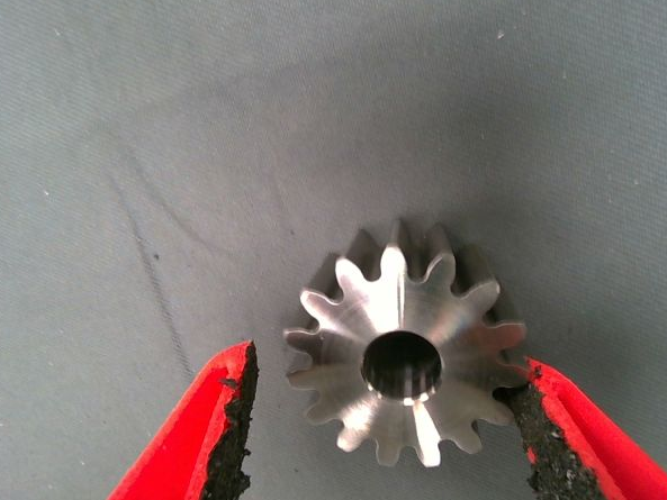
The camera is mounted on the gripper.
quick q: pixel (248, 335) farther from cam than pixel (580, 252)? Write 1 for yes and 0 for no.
1

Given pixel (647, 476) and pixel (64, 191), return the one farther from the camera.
Pixel (64, 191).

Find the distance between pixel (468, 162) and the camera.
Roughly 105 mm.

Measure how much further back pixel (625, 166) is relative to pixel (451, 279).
Roughly 22 mm.

